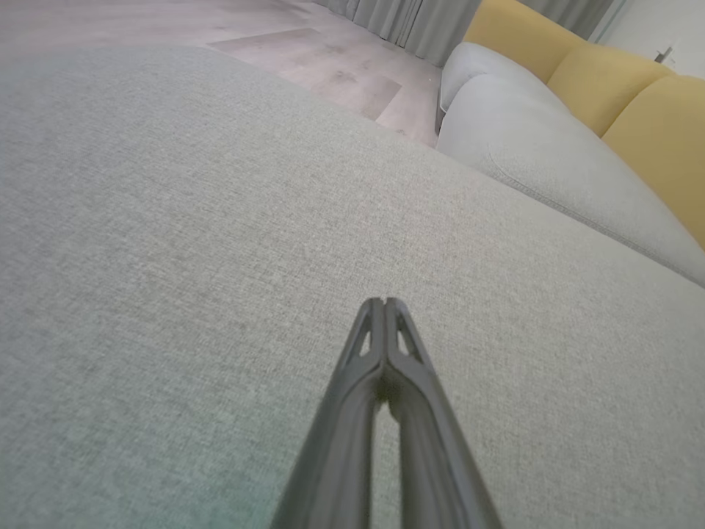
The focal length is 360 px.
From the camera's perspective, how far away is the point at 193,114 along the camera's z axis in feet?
0.843

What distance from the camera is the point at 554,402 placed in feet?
0.552

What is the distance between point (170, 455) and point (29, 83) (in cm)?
25.6

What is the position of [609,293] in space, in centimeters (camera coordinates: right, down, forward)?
(20.1, 2.2, 26.3)

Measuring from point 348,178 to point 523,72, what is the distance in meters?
2.110

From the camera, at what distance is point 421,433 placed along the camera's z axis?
0.062 m

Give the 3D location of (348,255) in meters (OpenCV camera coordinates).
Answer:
(-0.002, -0.005, 0.197)

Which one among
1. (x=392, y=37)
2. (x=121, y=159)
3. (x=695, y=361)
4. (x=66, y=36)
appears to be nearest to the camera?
(x=121, y=159)

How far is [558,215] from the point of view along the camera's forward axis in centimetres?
37.4

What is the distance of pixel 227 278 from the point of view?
16.3cm

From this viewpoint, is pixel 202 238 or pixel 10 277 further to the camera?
pixel 202 238

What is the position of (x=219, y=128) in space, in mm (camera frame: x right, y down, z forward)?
(-90, -92, 254)

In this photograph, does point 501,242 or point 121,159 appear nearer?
point 121,159

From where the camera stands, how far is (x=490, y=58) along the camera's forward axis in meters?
1.854

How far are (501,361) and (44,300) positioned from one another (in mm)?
196

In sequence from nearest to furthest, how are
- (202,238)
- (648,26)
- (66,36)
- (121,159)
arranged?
(202,238), (121,159), (66,36), (648,26)

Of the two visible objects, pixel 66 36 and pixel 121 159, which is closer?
pixel 121 159

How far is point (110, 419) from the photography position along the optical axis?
0.115 m

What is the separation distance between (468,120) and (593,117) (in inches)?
38.60

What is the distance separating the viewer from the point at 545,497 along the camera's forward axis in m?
0.135

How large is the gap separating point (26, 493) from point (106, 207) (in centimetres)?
11.8

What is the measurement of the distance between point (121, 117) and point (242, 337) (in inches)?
6.84

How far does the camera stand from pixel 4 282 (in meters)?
0.134
